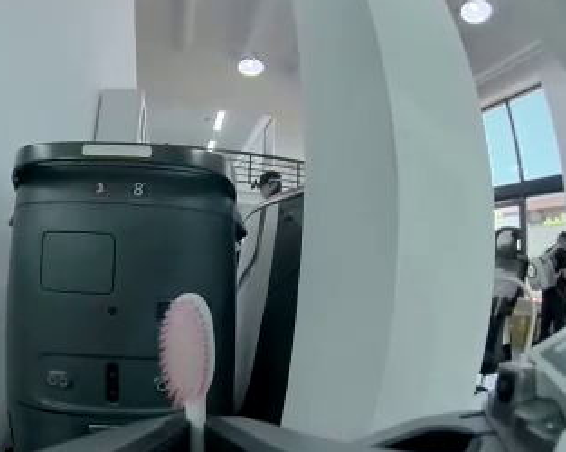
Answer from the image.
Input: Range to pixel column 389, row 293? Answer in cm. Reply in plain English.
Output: Its depth is about 30.8 cm.
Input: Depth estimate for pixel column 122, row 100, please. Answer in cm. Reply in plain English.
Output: Roughly 145.8 cm.
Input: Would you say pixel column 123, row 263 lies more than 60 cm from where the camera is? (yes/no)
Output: No.
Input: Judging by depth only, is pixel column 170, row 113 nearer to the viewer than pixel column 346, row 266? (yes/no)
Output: No.
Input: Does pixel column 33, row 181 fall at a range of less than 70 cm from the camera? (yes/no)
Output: Yes.
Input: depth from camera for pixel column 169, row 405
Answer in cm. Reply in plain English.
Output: Estimated at 44.7 cm.
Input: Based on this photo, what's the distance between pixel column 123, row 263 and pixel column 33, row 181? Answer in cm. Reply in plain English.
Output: It comes to 26.9 cm.
